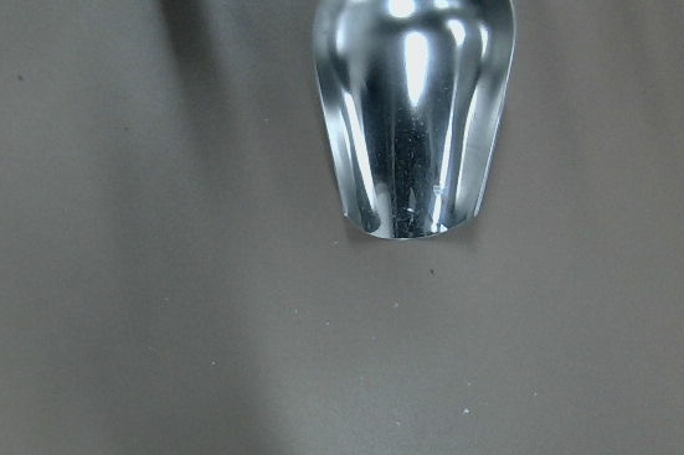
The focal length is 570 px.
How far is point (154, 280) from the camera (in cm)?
31.9
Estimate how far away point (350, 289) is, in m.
0.317
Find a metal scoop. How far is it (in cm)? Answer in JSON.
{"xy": [414, 35], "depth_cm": 28.1}
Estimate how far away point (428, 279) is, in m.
0.317
